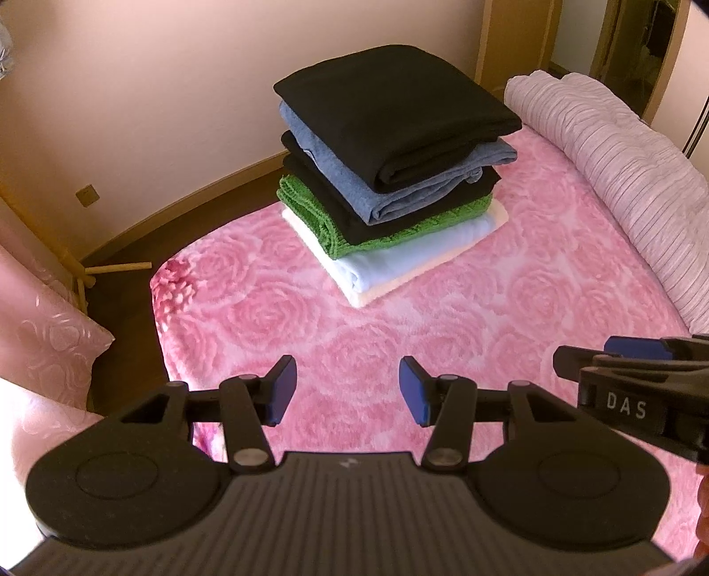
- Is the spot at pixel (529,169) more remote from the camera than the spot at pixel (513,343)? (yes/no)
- yes
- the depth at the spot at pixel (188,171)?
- around 1.223 meters
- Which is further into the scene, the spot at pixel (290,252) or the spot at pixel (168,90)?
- the spot at pixel (168,90)
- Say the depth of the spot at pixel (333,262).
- around 0.447 meters
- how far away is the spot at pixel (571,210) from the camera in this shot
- around 0.579 meters
